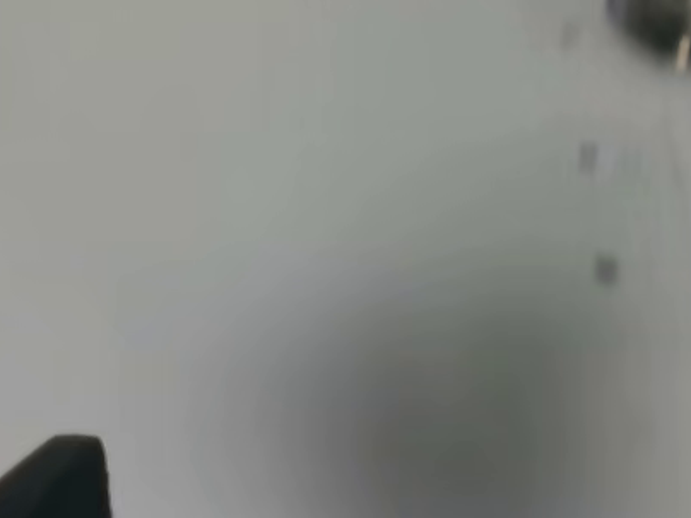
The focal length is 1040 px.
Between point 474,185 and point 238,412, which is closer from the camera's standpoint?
point 238,412

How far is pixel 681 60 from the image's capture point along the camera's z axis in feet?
1.56

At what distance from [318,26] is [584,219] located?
0.549 feet

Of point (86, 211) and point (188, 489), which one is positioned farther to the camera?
point (86, 211)

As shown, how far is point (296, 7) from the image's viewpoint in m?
0.52

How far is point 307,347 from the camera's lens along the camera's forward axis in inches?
16.81

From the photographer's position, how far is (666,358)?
41.2 cm

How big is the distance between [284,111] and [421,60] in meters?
0.07

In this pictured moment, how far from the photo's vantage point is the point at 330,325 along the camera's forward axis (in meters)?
0.43

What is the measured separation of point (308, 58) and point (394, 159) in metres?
0.07

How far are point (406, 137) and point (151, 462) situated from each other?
18.1 centimetres

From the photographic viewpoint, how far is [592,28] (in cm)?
50.0

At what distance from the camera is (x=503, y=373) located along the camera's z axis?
1.360 ft

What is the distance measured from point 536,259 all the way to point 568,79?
100mm

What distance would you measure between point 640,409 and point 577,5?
0.21 meters

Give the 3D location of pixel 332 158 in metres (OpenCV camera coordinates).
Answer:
(-0.006, -0.046, 0.473)

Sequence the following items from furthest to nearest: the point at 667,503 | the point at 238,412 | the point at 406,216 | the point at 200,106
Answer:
the point at 200,106 > the point at 406,216 > the point at 238,412 > the point at 667,503

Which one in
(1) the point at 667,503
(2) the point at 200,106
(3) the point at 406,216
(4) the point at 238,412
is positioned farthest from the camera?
(2) the point at 200,106

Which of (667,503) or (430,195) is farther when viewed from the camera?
(430,195)

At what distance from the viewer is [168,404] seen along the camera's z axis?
1.377ft

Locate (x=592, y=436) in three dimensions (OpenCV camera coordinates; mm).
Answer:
(95, 68, 399)

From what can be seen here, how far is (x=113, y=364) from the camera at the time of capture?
1.411ft

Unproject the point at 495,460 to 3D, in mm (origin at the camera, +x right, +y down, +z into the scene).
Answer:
(57, 76, 397)
